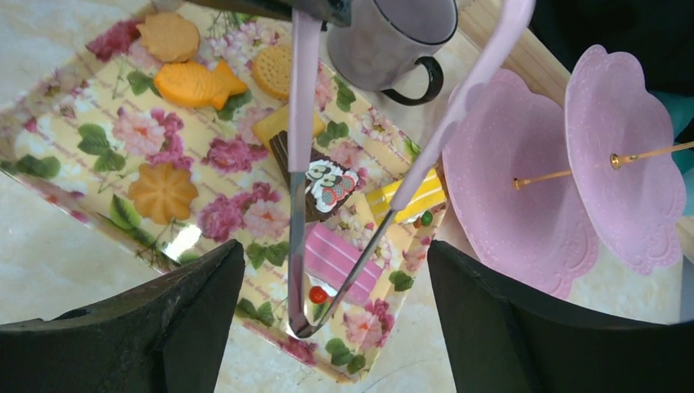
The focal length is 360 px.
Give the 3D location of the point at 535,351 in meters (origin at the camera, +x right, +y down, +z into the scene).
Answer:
(0.037, 0.030, 0.070)

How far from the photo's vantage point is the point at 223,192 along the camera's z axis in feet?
0.859

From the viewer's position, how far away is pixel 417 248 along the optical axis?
32.0 cm

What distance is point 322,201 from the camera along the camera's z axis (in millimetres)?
254

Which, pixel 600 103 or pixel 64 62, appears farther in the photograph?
pixel 600 103

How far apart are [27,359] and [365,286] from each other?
0.232 metres

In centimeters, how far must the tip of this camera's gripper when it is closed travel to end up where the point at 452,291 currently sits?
5.0

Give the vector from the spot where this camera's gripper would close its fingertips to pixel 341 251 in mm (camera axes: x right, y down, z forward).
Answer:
(0, 19, 115)

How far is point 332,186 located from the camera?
0.255 meters

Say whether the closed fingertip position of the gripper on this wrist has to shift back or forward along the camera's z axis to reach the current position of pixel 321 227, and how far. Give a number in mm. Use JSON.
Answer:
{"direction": "forward", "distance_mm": 112}

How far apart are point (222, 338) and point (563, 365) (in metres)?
0.104

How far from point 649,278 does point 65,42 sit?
708 mm

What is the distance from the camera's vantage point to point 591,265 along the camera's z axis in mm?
406

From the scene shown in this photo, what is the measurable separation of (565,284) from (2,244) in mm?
484

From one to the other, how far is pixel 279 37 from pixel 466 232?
0.243m

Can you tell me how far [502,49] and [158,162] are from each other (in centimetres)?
22.6

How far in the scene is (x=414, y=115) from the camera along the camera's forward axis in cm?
36.8

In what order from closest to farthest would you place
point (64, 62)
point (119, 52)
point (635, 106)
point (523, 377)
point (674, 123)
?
point (523, 377) < point (64, 62) < point (119, 52) < point (635, 106) < point (674, 123)

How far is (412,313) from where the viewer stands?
12.45 inches

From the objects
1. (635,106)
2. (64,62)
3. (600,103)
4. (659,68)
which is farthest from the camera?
(659,68)

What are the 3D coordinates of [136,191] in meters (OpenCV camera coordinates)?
(-0.140, -0.005, 0.233)

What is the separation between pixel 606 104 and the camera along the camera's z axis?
0.320 meters

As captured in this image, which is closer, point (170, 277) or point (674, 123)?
point (170, 277)

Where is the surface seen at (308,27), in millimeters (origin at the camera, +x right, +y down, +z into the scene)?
(-18, -81, 166)

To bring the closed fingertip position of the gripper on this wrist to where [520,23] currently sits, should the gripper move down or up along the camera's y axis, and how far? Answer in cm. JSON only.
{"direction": "up", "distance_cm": 8.3}

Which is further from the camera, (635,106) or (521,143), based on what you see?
(521,143)

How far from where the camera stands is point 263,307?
25.9cm
